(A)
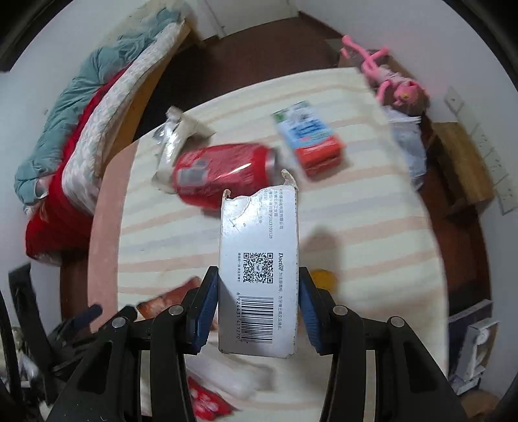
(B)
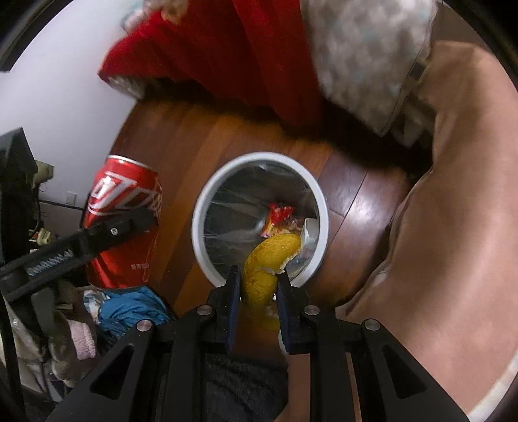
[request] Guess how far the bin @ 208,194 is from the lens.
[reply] 37.7 cm
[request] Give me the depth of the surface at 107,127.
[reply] 101.2 cm
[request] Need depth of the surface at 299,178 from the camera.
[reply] 32.2 cm
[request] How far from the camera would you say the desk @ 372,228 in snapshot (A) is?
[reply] 17.9 cm
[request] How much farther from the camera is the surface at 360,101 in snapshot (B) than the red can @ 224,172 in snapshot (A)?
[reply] 11.7 cm
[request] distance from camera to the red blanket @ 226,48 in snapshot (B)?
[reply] 34.6 cm
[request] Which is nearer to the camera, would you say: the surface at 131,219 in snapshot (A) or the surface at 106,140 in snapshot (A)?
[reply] the surface at 131,219 in snapshot (A)
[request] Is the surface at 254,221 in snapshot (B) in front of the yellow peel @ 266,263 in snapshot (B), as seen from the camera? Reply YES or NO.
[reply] NO
